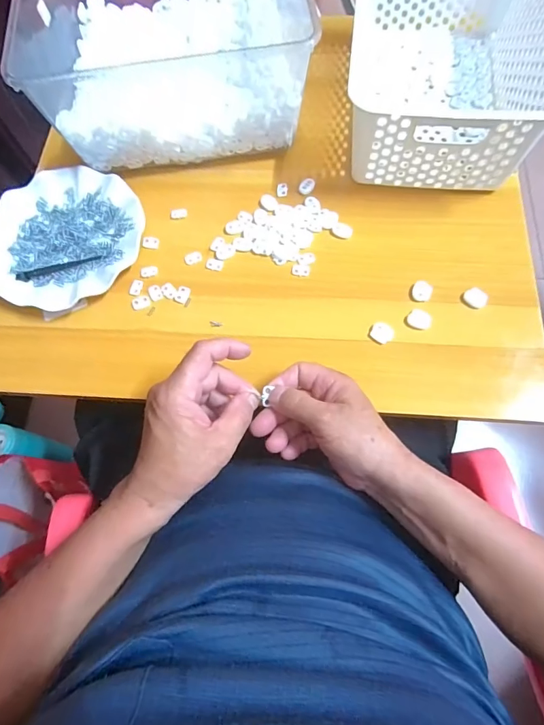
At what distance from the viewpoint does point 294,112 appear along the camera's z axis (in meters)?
0.463

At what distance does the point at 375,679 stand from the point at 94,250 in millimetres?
470

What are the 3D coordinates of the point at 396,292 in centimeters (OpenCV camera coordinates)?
(13.4, -7.5, 44.5)

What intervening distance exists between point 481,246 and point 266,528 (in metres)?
0.373

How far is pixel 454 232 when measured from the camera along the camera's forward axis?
1.515ft

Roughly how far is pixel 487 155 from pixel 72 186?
0.470 m

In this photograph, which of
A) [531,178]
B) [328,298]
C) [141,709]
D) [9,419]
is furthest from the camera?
[531,178]

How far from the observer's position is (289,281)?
0.458 metres

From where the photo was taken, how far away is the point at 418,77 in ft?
1.799

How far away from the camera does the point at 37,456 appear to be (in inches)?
29.84

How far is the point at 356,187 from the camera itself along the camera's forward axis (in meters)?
0.499

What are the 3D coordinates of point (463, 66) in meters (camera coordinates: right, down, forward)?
(0.253, -0.391, 0.547)

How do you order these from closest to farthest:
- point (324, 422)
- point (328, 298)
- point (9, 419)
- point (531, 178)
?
point (324, 422)
point (328, 298)
point (9, 419)
point (531, 178)

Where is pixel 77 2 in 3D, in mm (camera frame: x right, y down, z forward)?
(-257, -478, 549)

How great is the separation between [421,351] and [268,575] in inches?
10.45

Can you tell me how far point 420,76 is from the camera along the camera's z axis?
54.8 centimetres

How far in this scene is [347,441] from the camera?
12.62 inches

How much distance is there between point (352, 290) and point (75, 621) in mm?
382

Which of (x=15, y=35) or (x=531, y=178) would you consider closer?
(x=15, y=35)

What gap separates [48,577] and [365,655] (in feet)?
0.746

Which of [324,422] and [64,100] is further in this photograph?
[64,100]

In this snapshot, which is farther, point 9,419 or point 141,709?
point 9,419

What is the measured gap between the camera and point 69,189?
1.644ft
